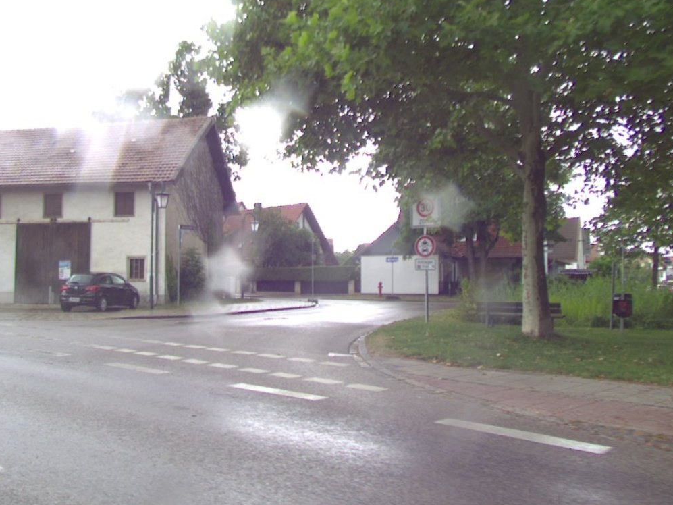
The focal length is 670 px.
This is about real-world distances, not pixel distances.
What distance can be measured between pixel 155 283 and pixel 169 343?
50.4ft

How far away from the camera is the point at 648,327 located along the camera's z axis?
1824 centimetres

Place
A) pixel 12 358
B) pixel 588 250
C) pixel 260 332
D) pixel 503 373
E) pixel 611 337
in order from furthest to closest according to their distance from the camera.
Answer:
1. pixel 588 250
2. pixel 260 332
3. pixel 611 337
4. pixel 12 358
5. pixel 503 373

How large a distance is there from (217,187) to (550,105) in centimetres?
2608

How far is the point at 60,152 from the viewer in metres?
31.4

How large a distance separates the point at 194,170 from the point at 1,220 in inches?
367

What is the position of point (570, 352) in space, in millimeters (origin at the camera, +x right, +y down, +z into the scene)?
(3790, 1595, 11572)

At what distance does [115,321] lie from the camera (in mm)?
20213

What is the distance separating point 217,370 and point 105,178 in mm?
20794

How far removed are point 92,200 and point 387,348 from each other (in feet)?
67.3

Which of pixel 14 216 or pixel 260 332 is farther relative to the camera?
pixel 14 216

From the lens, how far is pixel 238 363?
10.6 m

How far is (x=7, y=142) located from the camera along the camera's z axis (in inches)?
1313

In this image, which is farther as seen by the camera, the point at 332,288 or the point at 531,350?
the point at 332,288

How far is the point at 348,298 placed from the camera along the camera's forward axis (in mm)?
46024

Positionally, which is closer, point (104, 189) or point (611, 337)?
point (611, 337)

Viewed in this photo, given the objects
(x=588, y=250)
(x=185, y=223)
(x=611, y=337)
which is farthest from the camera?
(x=588, y=250)

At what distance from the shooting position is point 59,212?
2877 cm

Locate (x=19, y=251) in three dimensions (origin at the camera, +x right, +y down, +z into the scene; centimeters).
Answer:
(-1422, -6, 2873)

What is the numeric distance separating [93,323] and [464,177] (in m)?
11.1

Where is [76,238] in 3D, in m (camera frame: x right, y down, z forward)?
(-11.43, -0.61, 28.52)

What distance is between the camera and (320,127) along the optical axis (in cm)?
1506

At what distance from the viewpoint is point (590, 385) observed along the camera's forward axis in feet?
27.9
